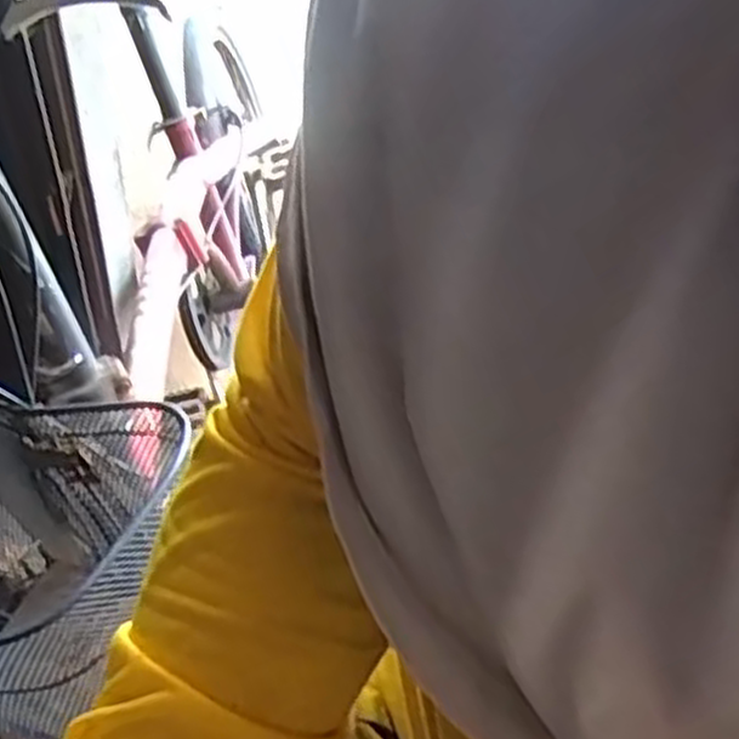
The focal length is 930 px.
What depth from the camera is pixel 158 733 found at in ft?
1.036

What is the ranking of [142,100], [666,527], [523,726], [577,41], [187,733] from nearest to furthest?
1. [577,41]
2. [666,527]
3. [523,726]
4. [187,733]
5. [142,100]

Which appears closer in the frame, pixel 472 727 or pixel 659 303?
pixel 659 303

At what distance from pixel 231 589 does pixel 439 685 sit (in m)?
0.097

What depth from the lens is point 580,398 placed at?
205 millimetres

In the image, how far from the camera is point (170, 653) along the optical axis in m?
0.327

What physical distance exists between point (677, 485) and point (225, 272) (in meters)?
1.157

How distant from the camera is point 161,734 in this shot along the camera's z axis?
1.036 ft

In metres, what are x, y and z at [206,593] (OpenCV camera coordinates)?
(-0.059, 0.081, 0.332)

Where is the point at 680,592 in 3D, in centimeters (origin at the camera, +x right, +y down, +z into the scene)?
(6.8, 4.9, 21.0)

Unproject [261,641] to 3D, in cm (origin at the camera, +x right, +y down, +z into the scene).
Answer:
(-3.9, 9.8, 33.1)

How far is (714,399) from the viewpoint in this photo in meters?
0.194

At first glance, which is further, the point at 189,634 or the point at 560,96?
the point at 189,634

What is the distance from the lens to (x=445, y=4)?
0.195 meters

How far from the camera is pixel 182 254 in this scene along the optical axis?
109.2 centimetres

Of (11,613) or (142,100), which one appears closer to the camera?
(11,613)

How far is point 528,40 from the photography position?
189mm

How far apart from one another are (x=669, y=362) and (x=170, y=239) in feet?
3.071

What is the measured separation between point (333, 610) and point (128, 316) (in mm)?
765

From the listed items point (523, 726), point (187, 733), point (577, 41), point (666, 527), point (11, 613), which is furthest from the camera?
point (11, 613)

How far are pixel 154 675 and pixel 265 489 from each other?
7.7 centimetres

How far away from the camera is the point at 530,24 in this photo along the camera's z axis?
188mm

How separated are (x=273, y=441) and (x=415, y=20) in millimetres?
179
